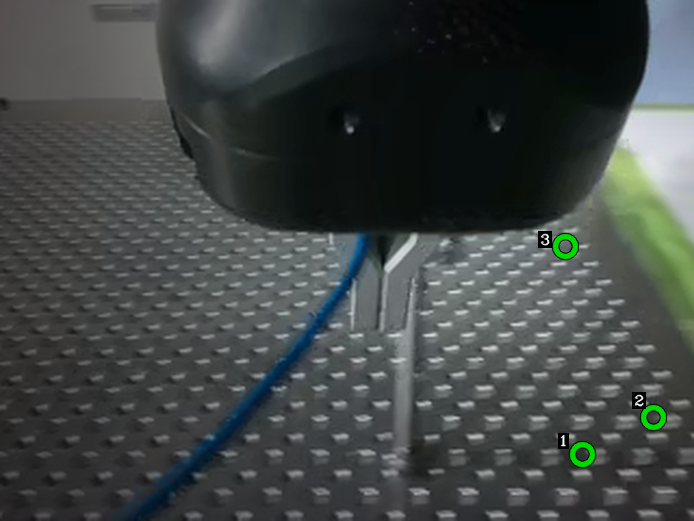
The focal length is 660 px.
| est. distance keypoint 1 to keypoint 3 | 18 cm. |
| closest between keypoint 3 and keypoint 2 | Keypoint 2. |
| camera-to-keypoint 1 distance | 29 cm. |
